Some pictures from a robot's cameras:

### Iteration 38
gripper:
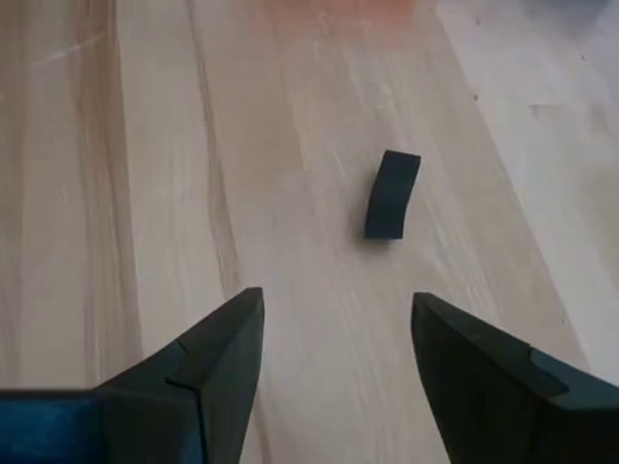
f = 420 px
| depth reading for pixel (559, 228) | 27.3 cm |
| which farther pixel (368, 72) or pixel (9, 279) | pixel (368, 72) |
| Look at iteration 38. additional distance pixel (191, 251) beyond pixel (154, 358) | 13.6 cm |

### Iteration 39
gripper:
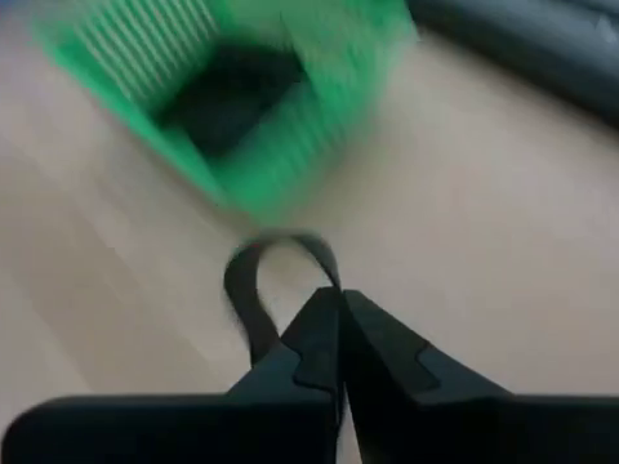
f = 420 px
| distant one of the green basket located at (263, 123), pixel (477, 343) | the green basket located at (263, 123) |
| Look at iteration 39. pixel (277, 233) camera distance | 19.5 cm |
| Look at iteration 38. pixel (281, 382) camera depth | 18.9 cm |
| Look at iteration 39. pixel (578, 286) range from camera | 16.9 cm |
